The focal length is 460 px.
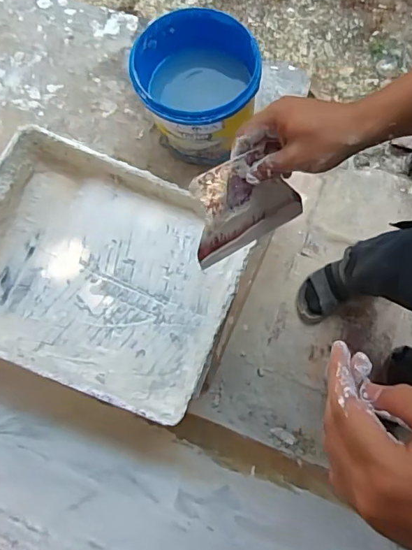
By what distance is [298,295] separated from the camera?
3.788 ft

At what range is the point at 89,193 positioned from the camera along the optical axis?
2.232ft

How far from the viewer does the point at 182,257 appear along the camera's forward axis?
0.644 metres

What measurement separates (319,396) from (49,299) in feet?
2.324

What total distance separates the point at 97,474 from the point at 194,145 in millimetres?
420

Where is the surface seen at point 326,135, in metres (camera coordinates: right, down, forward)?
(0.102, -0.117, 0.351)

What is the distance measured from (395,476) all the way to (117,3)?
1754 mm

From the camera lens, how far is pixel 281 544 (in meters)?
0.571

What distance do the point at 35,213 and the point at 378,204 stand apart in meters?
0.857

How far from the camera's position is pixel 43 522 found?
440mm

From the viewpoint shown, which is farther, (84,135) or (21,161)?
(84,135)

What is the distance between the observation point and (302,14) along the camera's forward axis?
1.462 meters

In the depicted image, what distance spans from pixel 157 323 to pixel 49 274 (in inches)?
6.36

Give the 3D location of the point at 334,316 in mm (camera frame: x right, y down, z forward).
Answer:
(340, 91, 1147)

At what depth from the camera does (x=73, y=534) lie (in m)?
0.438

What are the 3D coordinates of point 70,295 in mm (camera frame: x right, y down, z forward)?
(-169, 18, 646)

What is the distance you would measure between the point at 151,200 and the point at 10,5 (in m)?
0.452

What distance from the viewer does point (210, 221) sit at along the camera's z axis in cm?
42.0

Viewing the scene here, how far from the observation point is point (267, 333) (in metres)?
1.150
